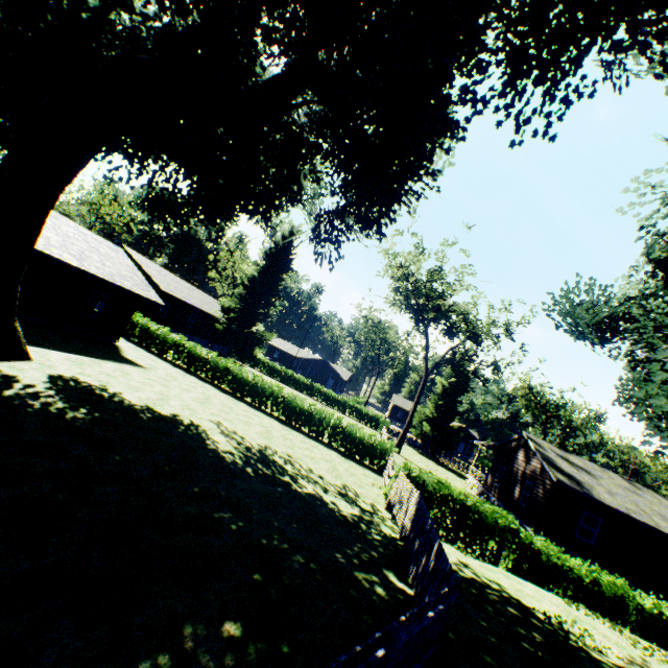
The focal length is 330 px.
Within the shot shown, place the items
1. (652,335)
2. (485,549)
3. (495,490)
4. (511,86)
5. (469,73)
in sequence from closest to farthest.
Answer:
(511,86) < (469,73) < (485,549) < (652,335) < (495,490)

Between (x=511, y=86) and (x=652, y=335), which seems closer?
(x=511, y=86)

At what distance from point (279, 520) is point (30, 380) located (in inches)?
358

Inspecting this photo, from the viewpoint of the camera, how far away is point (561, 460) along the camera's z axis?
22.5 metres

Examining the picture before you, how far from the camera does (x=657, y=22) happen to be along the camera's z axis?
253 inches

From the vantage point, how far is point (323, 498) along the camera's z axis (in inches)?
447

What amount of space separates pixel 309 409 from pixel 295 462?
8.57m

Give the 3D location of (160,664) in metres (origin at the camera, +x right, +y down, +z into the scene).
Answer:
(-1.81, 3.45, 3.48)

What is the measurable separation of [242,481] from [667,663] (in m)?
11.5

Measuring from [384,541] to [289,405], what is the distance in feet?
48.0

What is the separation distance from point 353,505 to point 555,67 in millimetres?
13659

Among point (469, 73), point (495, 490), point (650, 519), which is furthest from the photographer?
point (495, 490)

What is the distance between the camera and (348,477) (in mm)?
16766

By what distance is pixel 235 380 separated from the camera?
77.4 feet

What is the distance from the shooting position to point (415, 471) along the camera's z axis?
1490cm

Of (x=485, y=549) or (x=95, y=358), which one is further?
(x=95, y=358)

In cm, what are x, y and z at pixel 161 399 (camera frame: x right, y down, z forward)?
(-769, 291, 1488)

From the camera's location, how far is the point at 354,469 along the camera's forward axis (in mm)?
19047

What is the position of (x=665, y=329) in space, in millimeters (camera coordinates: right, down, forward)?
(14061, -199, 14172)

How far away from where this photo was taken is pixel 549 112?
823 cm

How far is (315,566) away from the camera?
6273mm

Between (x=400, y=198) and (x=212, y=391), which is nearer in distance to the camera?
(x=400, y=198)

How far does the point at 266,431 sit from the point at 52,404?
10.0 meters
